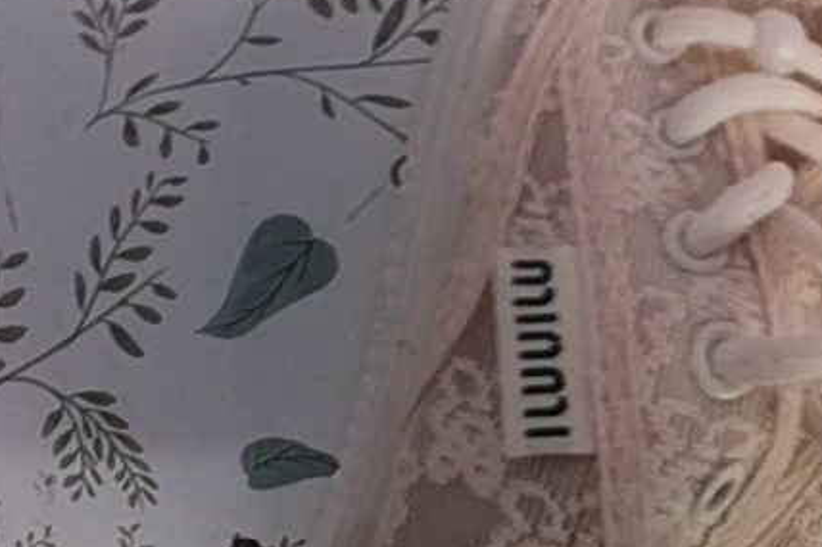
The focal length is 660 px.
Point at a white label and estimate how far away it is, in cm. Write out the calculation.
Pixel: (538, 300)
Endpoints: (535, 248), (550, 452)
Size in the image = √((550 − 535)² + (452 − 248)²) = 205 px
Actual size ≈ 2.4 cm
Distance from the camera = focal length × actual size / size in the image = 660 × 2.4 / 205 = 7.7 cm
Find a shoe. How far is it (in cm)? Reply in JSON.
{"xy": [661, 300], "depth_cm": 7.3}
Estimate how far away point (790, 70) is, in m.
0.08
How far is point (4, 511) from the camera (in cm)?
12.6
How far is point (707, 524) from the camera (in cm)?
6.5
